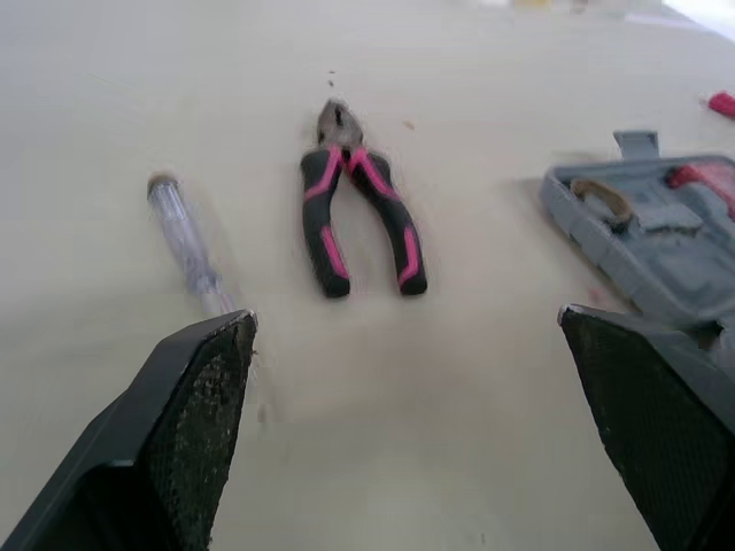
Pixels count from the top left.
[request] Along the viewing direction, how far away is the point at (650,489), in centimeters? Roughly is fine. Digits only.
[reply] 7
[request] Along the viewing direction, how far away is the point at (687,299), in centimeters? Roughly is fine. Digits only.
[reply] 23
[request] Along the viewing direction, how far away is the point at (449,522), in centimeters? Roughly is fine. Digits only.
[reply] 14
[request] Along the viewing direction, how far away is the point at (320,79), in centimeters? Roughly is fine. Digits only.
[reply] 31
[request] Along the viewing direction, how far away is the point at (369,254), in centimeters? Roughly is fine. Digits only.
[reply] 20
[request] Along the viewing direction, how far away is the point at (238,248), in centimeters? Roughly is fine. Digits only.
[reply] 19
